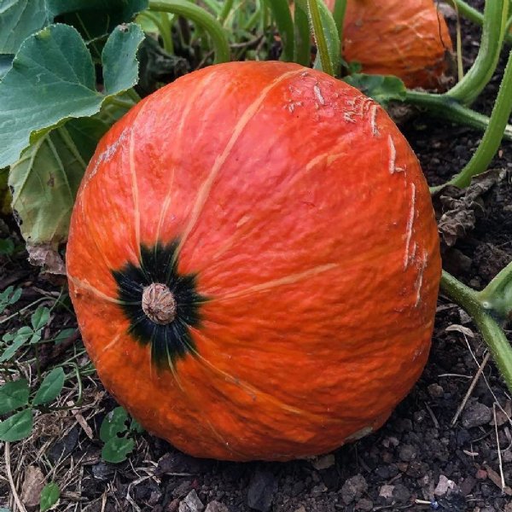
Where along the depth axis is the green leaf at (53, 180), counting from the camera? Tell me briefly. 721 mm or so.
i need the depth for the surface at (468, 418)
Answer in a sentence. I'd estimate 641 mm.
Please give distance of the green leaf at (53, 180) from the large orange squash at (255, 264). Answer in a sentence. I get 222 mm.
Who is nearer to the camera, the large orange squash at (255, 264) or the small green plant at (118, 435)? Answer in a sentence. The closer one is the large orange squash.
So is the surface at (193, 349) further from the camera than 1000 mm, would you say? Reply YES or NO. NO
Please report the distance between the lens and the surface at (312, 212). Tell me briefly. Somewhere near 559 mm.
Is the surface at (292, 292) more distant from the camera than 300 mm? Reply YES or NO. YES
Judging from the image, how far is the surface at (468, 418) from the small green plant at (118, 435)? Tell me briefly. About 217 mm apart.
